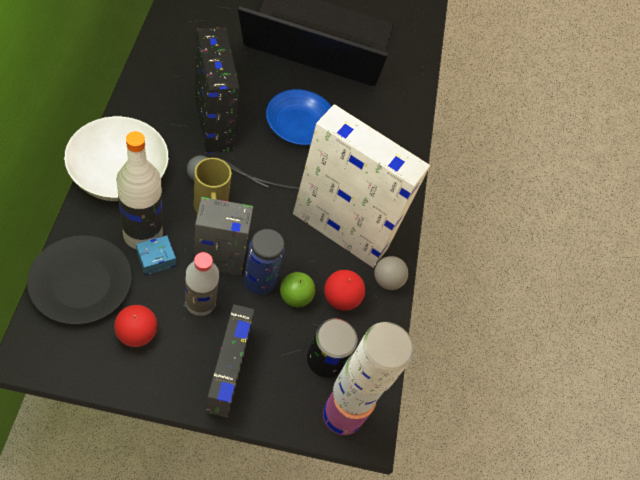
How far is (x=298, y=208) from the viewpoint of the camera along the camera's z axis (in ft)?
4.775

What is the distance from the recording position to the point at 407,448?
2081mm

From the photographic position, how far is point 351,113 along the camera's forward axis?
1.649m

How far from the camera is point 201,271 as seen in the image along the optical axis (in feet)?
3.987

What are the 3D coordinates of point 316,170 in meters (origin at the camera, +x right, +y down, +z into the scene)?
(-0.007, -0.130, 1.327)

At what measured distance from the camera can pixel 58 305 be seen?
4.227ft

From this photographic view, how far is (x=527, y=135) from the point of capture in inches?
109.88

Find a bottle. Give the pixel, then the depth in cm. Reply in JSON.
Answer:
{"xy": [201, 285], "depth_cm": 123.2}

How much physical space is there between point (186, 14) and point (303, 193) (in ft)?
2.035

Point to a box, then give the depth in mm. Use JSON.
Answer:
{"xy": [357, 185], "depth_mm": 1288}

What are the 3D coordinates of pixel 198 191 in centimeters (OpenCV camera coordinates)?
(-23.5, -9.4, 137.6)

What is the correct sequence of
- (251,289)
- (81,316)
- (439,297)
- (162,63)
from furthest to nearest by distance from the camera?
1. (439,297)
2. (162,63)
3. (251,289)
4. (81,316)

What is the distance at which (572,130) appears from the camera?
9.340 ft

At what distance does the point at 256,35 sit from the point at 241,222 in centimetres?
55.1

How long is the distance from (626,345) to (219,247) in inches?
65.32

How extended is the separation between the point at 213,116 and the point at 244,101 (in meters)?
0.207

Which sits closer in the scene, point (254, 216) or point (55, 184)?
point (254, 216)

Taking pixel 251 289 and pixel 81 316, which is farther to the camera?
pixel 251 289

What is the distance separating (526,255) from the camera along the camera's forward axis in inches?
98.45
